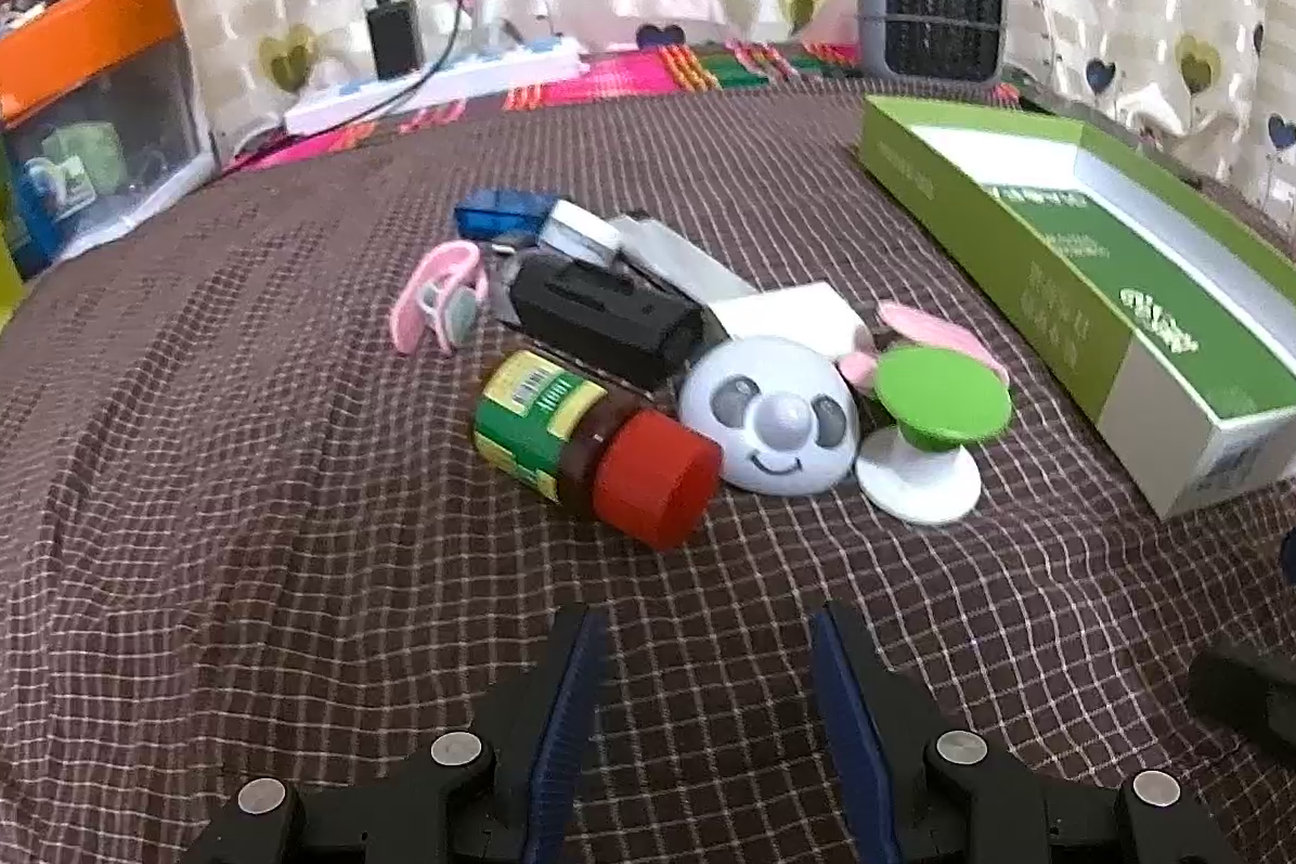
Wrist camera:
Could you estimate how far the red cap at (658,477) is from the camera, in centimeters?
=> 13.5 centimeters
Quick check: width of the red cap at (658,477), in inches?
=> 1.0 inches
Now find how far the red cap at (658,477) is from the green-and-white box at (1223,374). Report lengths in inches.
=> 8.4 inches
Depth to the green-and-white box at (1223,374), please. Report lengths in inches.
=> 7.5 inches
